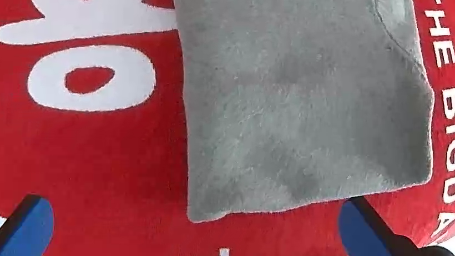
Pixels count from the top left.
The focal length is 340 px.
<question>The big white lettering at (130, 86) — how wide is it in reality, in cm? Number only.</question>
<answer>5.9</answer>
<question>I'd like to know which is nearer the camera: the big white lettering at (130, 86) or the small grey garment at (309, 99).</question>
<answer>small grey garment</answer>
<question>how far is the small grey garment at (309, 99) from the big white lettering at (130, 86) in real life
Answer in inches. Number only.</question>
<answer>5.8</answer>
